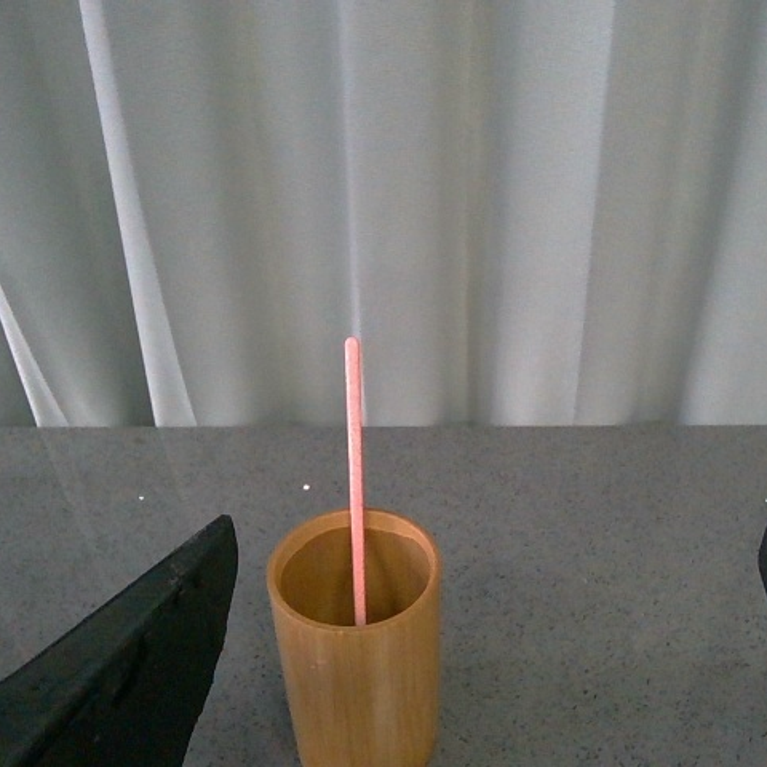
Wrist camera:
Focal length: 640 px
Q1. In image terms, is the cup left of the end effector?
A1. Yes

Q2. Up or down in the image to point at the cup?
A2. Down

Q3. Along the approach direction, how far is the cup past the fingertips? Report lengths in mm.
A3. 102 mm

